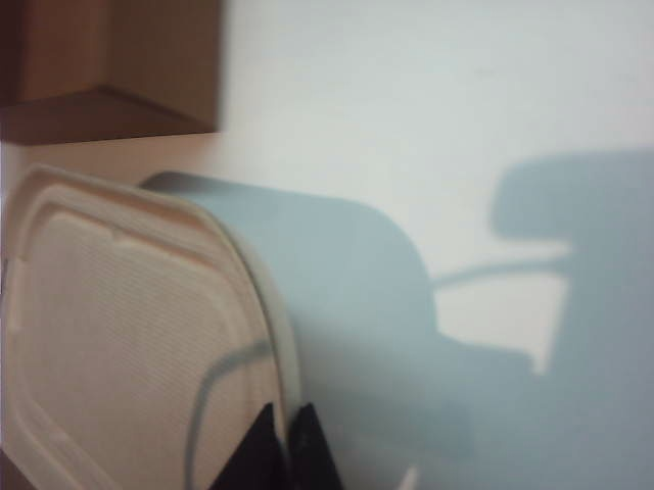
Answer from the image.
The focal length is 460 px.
<question>I need to know which of pixel x=348, y=299 and pixel x=614, y=173 is farther from the camera.</question>
<answer>pixel x=348, y=299</answer>
<question>Straight-line distance, the box at x=113, y=71 to the lid at x=134, y=348 (millimeters)? Roughly is fine. Digits only.</question>
<answer>105</answer>
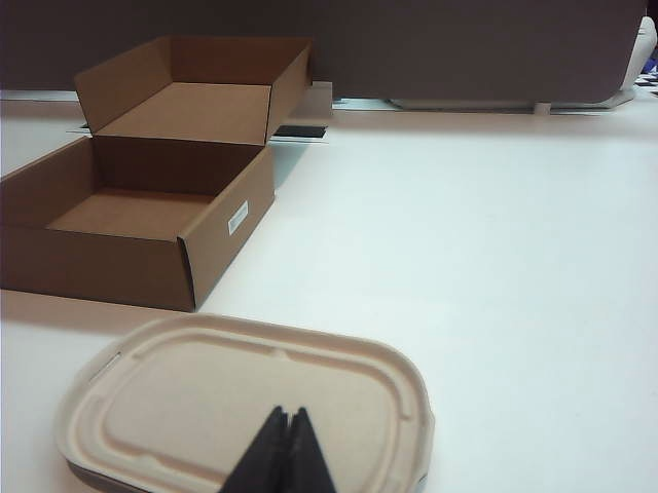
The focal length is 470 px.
<question>I need to know which of pixel x=49, y=64 and the table at x=494, y=258 is farther from the camera.</question>
<answer>pixel x=49, y=64</answer>
<question>Straight-line distance, pixel x=391, y=220 to pixel x=138, y=247 (millimeters)? Roughly is fine. Digits only.</question>
<answer>233</answer>
